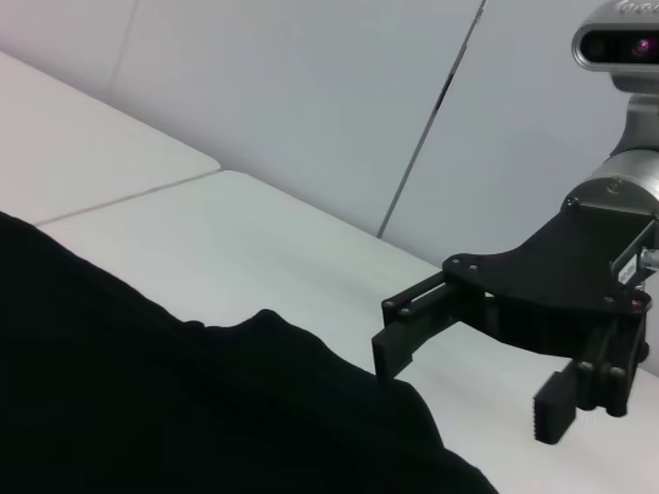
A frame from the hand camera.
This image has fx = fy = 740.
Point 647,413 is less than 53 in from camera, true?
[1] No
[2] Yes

[2]

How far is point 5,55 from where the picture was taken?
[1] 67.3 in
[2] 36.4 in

[2]

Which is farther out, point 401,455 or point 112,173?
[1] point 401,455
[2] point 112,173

[2]

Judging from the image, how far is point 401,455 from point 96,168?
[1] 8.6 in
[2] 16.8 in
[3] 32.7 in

[2]

